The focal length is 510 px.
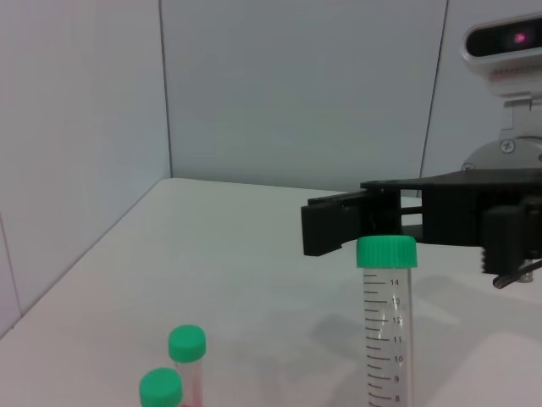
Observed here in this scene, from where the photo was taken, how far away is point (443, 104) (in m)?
0.69

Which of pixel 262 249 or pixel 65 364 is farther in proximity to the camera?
pixel 262 249

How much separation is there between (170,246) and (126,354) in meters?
0.18

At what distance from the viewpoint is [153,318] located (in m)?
0.48

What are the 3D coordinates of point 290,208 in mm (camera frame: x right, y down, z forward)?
(34, 3, 701)

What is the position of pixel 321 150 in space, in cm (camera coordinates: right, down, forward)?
(8.1, -8.0, 74.7)

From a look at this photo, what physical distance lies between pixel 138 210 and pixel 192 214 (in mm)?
71

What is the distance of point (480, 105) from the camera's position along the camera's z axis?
2.236 feet

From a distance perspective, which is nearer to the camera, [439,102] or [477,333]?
[477,333]

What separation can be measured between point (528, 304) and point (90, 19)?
1.762 feet

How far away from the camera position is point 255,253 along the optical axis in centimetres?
59.0

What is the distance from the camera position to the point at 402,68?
68.1cm

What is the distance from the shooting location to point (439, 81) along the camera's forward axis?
679mm

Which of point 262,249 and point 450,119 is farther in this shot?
point 450,119

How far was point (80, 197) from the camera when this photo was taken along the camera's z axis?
0.56 metres

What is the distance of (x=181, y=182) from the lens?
2.506 ft

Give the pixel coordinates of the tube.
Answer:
(386,322)

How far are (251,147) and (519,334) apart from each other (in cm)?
43.2
